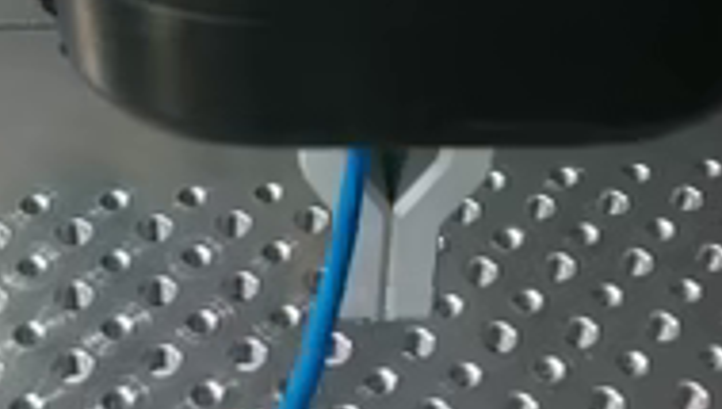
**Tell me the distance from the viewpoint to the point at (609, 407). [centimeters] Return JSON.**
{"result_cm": 27.0}

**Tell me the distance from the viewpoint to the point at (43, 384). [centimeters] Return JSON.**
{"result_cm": 25.7}

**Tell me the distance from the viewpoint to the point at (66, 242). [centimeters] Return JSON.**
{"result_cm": 28.8}

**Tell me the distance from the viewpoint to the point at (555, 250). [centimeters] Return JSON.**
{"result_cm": 29.6}

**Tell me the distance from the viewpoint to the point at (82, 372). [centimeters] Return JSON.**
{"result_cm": 26.1}

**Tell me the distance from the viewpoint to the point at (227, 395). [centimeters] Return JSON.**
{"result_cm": 25.9}

